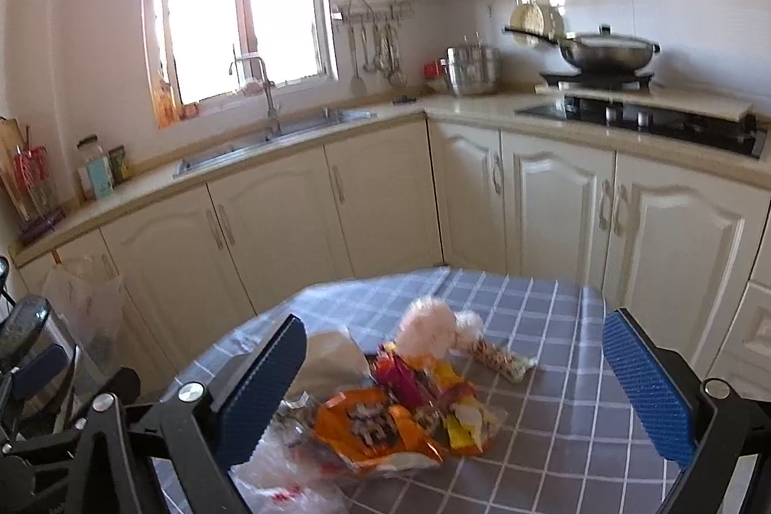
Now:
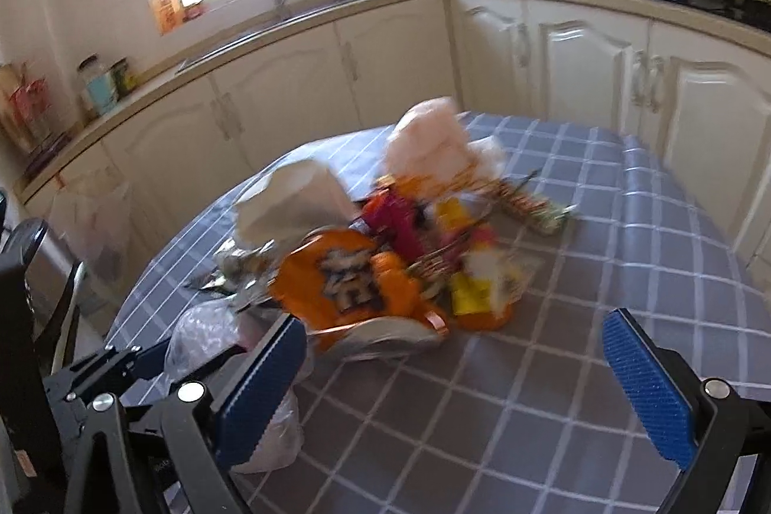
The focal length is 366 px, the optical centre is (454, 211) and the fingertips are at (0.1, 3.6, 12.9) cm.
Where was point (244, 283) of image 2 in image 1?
[291, 425]
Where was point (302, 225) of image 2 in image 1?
[326, 378]
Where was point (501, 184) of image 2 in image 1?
[480, 343]
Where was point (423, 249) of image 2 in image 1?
[424, 401]
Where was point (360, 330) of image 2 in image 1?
[387, 462]
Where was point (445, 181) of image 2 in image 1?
[439, 357]
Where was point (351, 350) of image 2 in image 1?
[375, 473]
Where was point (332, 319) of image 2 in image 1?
[360, 452]
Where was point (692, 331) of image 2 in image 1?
[626, 447]
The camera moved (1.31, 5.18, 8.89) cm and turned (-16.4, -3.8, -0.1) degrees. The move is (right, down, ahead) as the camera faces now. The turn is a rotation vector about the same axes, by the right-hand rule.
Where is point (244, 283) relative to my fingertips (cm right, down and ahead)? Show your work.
Match in image 1: (291, 425)
Lens distortion: too large to triangulate
Depth ≈ 18.9 cm
Right of the camera ≈ -12.5 cm
Down from the camera ≈ 4.3 cm
From the fingertips = (right, down, depth) - fingertips = (-12.5, 4.3, 18.9) - (0.1, 3.6, 12.9) = (-12.6, 0.7, 6.0) cm
Between the fingers? no
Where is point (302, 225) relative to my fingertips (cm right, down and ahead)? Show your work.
Match in image 1: (326, 378)
Lens distortion: too large to triangulate
Depth ≈ 24.3 cm
Right of the camera ≈ -10.8 cm
Down from the camera ≈ 1.0 cm
From the fingertips = (right, down, depth) - fingertips = (-10.8, 1.0, 24.3) - (0.1, 3.6, 12.9) = (-10.9, -2.6, 11.4) cm
Between the fingers? no
